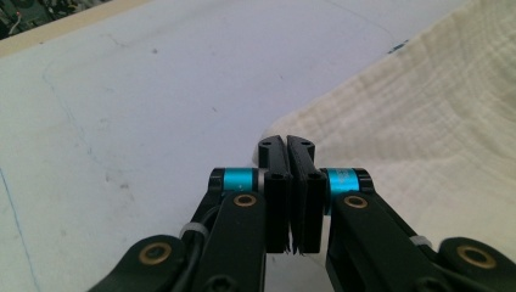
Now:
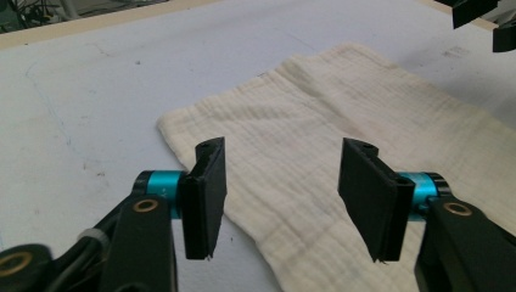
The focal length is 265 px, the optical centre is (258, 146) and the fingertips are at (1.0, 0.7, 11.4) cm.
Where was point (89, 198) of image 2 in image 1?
[114, 215]
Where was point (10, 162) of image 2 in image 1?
[34, 177]
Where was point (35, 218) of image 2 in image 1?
[62, 240]
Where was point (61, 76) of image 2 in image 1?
[78, 74]
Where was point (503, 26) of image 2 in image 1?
out of view
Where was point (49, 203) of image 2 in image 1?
[74, 223]
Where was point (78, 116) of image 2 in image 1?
[97, 119]
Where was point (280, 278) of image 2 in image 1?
out of view
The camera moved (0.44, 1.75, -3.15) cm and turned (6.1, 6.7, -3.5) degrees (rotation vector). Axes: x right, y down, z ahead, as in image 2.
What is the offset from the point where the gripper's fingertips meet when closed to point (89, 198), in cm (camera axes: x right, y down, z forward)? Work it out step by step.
Match in image 1: (114, 215)
Lens distortion: small
Corrected for the turn = (114, 215) rotated by (-6.1, -6.7, 3.5) degrees = (59, 242)
Parallax in y = 242 − 198 = 44 px
Pixels from centre = 242 − 146 = 96 px
Depth = (focal length × move down − pixels from centre × move ahead) ÷ parallax = (265 × 1.75 − 96 × (-3.15)) ÷ 44 = (463.75 − (-302.4)) ÷ 44 = 766.15 ÷ 44 = 17.4 cm
Right of the camera = (x − centre x) × depth ÷ focal length = (89 − 258) × 17.4 ÷ 265 = -11.1 cm
Down from the camera = (y − centre y) × depth ÷ focal length = (198 − 146) × 17.4 ÷ 265 = 3.4 cm
Offset = (right, down, depth) − fingertips = (-11.1, 3.4, 17.4) − (1.0, 0.7, 11.4) = (-12.1, 2.7, 6.0) cm
Would closing now pinch that exact spot? no
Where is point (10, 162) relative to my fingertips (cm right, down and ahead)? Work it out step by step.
Match in image 1: (34, 177)
Lens distortion: small
Corrected for the turn = (34, 177) rotated by (-6.1, -6.7, 3.5) degrees = (-33, 195)
Parallax in x = -33 − 10 = -43 px
Pixels from centre = -33 − 258 = -291 px
Depth = (focal length × move right − pixels from centre × move ahead) ÷ parallax = (265 × 0.44 − (-291) × (-3.15)) ÷ (-43) = (116.6 − 916.65) ÷ (-43) = -800.05 ÷ (-43) = 18.6 cm
Right of the camera ≈ -17.6 cm
Down from the camera ≈ 1.2 cm
Offset = (right, down, depth) − fingertips = (-17.6, 1.2, 18.6) − (1.0, 0.7, 11.4) = (-18.6, 0.5, 7.2) cm
Would closing now pinch that exact spot? no
